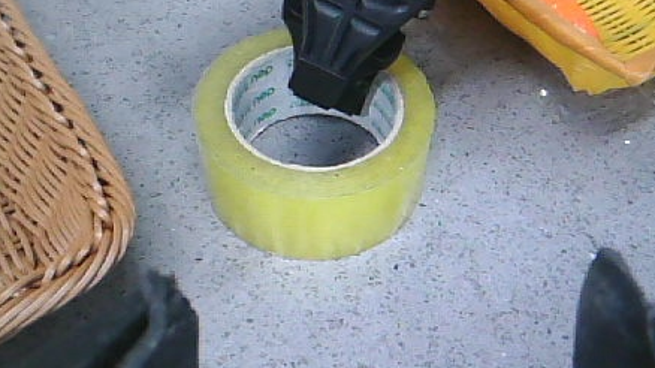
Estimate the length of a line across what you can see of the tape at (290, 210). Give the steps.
Real size: about 10.2 cm
Edge pixels: (198, 126), (424, 172)
Size in pixels = sqrt((424 - 198)^2 + (172 - 126)^2) = 231 px
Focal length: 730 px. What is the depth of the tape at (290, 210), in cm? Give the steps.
Depth = focal length * real size / size in pixels = 730 * 10.2 / 231 = 32.2 cm
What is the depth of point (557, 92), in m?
0.425
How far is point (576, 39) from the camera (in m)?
0.351
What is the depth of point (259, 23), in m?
0.444
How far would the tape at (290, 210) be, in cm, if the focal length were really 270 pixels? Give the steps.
Depth = focal length * real size / size in pixels = 270 * 10.2 / 231 = 11.9 cm
